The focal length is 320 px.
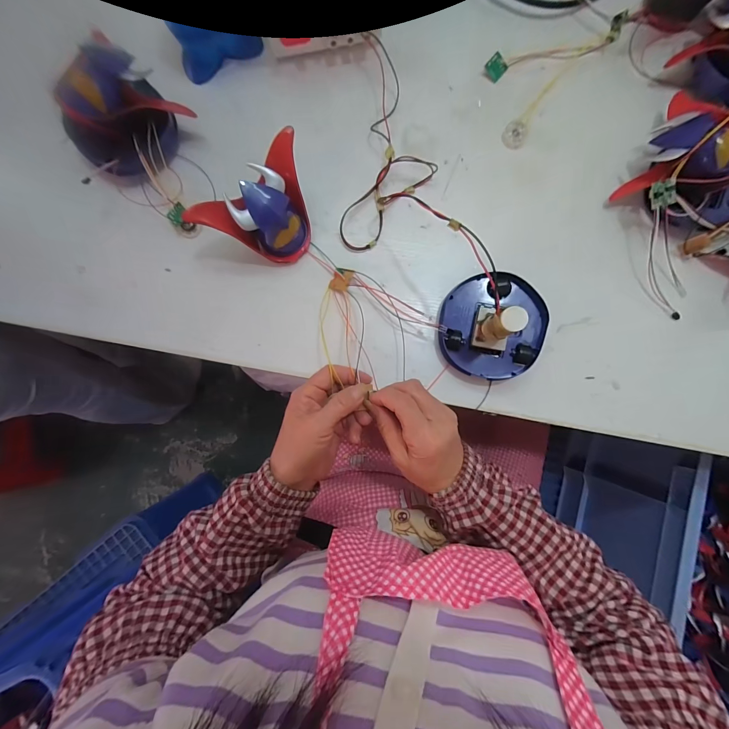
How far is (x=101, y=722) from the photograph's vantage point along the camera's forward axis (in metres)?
0.170

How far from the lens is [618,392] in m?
0.355

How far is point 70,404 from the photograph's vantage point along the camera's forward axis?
59.0 cm

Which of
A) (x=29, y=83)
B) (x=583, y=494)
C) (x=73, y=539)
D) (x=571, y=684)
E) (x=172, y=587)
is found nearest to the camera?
(x=571, y=684)

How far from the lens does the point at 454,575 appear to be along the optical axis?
248 mm

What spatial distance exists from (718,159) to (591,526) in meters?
0.570

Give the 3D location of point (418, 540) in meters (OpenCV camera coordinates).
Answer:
(0.058, 0.188, 0.347)

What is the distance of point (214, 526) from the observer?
28.6cm

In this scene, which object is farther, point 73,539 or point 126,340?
point 73,539

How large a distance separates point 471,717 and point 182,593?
0.813 ft

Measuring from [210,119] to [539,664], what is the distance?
0.590 m

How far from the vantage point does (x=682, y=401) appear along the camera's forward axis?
14.10 inches

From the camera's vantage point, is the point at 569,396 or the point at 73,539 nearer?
the point at 569,396

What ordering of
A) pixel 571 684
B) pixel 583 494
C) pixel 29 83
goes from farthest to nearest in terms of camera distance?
1. pixel 583 494
2. pixel 29 83
3. pixel 571 684

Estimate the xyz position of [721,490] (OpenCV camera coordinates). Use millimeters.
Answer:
(682, 241, 621)

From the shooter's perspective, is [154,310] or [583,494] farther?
[583,494]

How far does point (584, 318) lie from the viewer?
0.360 metres

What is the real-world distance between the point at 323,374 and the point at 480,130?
33.7cm

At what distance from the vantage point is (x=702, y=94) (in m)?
0.360

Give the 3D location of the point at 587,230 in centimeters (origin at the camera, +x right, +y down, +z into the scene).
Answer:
(25.3, -15.3, 36.9)

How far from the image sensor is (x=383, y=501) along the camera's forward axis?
1.307 ft

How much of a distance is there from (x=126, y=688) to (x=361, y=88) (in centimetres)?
56.6
